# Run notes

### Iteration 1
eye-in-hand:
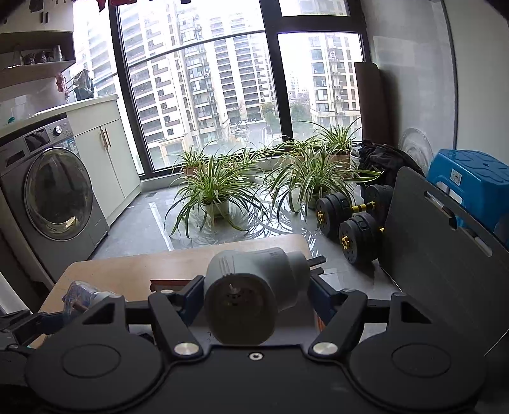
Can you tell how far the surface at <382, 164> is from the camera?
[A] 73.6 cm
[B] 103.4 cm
[B] 103.4 cm
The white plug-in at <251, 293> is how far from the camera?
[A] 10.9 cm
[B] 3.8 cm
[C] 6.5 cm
[A] 10.9 cm
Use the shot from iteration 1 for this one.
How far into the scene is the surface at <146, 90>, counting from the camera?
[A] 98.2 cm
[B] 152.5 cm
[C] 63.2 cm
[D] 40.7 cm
[B] 152.5 cm

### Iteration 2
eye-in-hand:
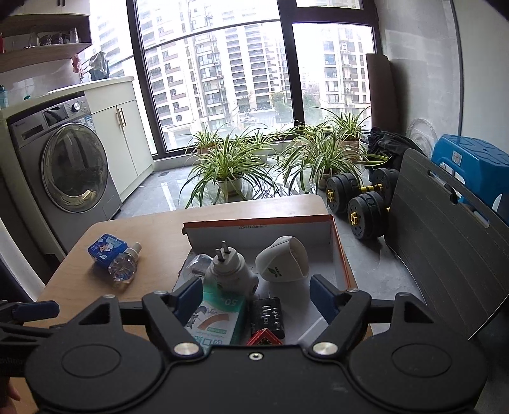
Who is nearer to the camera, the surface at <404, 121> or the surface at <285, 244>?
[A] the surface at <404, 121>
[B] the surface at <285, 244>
[B] the surface at <285, 244>
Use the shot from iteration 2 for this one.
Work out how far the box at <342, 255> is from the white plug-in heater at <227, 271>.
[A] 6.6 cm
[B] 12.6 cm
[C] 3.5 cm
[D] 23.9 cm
[B] 12.6 cm
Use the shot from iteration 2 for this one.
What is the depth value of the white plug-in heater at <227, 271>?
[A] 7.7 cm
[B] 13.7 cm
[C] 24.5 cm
[C] 24.5 cm
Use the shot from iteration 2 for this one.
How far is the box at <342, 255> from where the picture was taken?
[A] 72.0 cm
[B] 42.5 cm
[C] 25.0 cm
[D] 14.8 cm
[C] 25.0 cm
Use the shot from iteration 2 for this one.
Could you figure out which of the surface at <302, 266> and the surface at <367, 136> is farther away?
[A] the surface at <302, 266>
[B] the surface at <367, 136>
[B] the surface at <367, 136>
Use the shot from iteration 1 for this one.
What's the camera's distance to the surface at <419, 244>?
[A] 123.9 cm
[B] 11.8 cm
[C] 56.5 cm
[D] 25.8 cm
[C] 56.5 cm
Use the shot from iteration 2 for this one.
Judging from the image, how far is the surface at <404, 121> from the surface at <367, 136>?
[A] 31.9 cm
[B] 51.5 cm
[A] 31.9 cm
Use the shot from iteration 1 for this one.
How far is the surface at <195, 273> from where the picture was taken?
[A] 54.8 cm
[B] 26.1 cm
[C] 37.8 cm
[C] 37.8 cm
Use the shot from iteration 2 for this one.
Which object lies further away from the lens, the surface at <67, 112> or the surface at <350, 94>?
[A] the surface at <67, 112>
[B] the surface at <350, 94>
[B] the surface at <350, 94>
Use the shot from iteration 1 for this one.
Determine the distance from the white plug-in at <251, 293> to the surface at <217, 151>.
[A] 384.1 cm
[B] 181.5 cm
[B] 181.5 cm
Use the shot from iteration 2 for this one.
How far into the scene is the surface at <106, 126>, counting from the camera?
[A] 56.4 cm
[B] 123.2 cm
[B] 123.2 cm
